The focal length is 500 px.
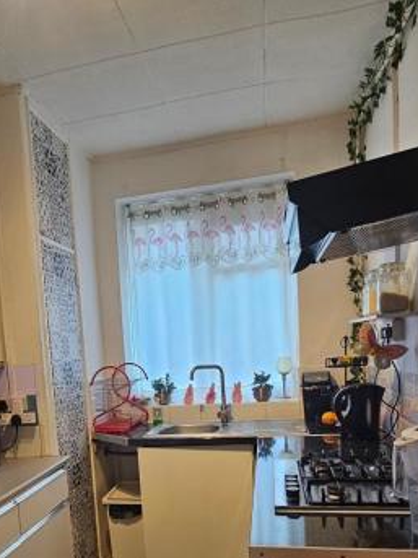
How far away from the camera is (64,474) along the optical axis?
221 cm

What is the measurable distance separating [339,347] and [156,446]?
129 centimetres

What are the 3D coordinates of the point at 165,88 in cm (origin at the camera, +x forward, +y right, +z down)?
(275, -24, -86)

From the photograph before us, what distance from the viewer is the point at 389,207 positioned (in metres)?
1.40

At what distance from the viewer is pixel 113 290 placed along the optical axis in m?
3.39

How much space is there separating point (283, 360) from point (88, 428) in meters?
1.27

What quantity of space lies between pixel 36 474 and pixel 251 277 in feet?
6.24

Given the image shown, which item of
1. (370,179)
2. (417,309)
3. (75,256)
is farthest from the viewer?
(75,256)

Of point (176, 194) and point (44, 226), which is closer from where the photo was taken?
point (44, 226)

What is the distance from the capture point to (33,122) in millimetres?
2669

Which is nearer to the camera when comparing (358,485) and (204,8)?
(358,485)

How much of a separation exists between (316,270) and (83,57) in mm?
1672

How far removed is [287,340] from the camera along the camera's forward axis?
3307 millimetres

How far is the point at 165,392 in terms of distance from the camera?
3.22 meters

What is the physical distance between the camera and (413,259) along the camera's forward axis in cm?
207

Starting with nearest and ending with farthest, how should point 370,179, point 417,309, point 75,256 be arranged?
1. point 370,179
2. point 417,309
3. point 75,256

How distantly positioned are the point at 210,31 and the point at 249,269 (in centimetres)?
139

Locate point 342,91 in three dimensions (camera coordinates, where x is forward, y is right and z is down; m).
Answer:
(3.03, 0.65, -0.88)

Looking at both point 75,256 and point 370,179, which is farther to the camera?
point 75,256

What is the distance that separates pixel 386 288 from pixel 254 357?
1324mm

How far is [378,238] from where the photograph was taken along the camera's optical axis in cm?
185

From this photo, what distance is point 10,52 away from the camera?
7.48 feet

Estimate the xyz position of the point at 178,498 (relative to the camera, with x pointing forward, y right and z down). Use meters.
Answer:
(2.50, -0.16, 1.19)
